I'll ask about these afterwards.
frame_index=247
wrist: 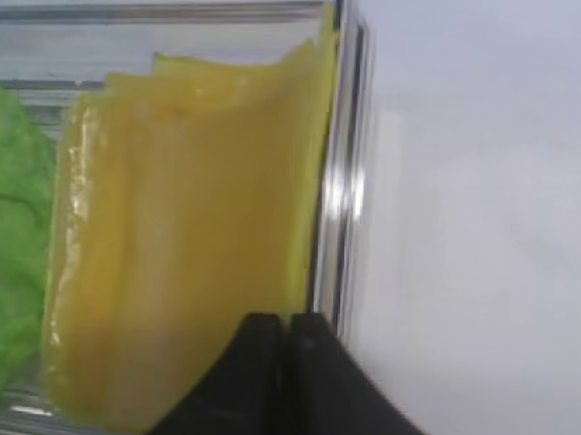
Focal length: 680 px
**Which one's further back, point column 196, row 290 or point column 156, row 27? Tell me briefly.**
Point column 156, row 27 is deeper.

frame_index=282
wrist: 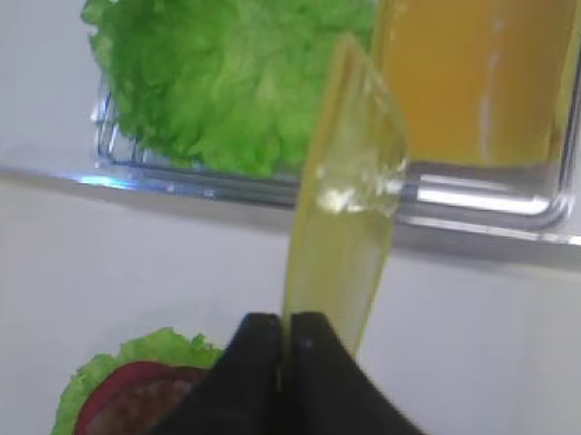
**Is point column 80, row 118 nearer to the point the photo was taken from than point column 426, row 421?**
no

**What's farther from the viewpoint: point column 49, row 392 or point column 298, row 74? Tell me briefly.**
Point column 49, row 392 is further.

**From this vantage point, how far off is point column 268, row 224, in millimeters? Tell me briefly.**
About 331 mm.

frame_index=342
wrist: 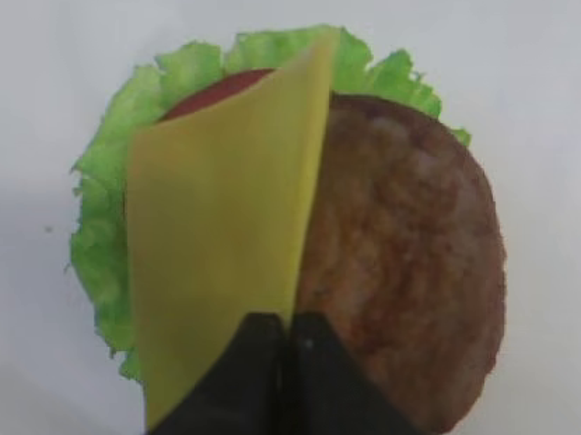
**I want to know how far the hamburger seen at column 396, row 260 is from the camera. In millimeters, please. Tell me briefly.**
It's roughly 163 mm from the lens.

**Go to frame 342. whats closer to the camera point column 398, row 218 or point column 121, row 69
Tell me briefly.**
Closer: point column 398, row 218

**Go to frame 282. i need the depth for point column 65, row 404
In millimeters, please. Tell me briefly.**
I'd estimate 333 mm.

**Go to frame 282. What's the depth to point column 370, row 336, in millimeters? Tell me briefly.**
Approximately 304 mm.

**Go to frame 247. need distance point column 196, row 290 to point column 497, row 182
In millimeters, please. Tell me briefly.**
89 mm

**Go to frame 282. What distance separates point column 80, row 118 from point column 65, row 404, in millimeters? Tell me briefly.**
The distance is about 160 mm.

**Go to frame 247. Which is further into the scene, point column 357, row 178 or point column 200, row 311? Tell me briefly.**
Point column 357, row 178 lies farther out.

